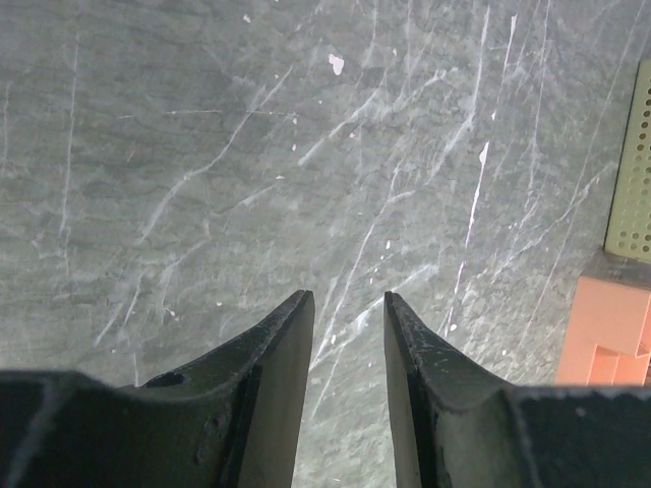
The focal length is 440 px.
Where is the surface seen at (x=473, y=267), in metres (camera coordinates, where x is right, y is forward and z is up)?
(0.143, 0.412, -0.023)

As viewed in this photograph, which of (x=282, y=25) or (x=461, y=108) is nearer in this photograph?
(x=282, y=25)

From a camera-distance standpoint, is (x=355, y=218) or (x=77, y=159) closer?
(x=77, y=159)

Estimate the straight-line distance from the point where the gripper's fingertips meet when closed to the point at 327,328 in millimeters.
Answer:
174

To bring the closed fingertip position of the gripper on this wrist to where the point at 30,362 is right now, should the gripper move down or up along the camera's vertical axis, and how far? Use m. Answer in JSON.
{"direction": "down", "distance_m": 0.037}

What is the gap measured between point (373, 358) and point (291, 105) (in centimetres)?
20.4

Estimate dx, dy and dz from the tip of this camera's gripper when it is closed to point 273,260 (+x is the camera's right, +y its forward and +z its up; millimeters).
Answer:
(-40, 132, 8)

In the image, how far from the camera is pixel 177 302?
0.823 ft

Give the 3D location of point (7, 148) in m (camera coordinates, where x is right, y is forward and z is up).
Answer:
(-0.134, 0.197, 0.040)

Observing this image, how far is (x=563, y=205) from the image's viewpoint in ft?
1.634

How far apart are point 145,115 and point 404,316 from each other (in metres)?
0.176

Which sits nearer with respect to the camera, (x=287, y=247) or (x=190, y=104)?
(x=190, y=104)

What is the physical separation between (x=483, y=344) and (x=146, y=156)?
0.369 meters

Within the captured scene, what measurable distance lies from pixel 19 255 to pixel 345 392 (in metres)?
0.230

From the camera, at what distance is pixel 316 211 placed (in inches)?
11.58

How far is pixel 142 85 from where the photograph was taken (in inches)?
8.70

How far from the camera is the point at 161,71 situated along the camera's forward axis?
0.224m

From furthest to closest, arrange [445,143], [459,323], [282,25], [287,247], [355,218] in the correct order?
[459,323], [445,143], [355,218], [287,247], [282,25]

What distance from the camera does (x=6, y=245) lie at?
0.203m

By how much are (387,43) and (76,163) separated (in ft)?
0.682

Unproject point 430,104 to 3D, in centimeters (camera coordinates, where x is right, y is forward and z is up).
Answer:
(8.3, 33.8, 10.9)

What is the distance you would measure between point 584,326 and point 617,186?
0.206 m

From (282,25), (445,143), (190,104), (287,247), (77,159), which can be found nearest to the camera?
(77,159)

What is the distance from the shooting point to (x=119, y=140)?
22.0cm

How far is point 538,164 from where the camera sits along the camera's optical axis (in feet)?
1.470

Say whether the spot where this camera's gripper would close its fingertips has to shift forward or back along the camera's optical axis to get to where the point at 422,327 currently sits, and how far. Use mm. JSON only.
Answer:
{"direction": "back", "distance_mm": 43}

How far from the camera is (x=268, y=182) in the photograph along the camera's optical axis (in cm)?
26.9
